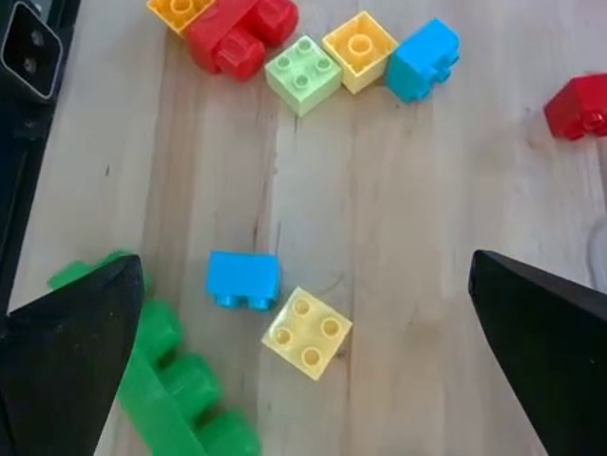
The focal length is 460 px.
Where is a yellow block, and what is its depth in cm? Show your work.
Position in the image: (309, 329)
Endpoints: (278, 314), (335, 352)
Size in pixels = √((335 − 278)² + (352 − 314)²) = 69 px
Physical size ≈ 3.1 cm
Distance from the camera = focal length × physical size / size in pixels = 460 × 3.1 / 69 = 20.7 cm
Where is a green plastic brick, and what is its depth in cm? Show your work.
Position in the image: (302, 72)
Endpoints: (283, 52), (325, 99)
Size in pixels = √((325 − 283)² + (99 − 52)²) = 63 px
Physical size ≈ 3.6 cm
Distance from the camera = focal length × physical size / size in pixels = 460 × 3.6 / 63 = 26.3 cm
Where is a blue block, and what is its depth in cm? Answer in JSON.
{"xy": [424, 58], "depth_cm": 23.9}
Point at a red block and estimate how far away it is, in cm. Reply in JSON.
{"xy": [246, 23], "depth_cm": 26.6}
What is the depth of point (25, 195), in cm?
26.5
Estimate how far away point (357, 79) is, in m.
0.25
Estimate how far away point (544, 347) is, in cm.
8.3
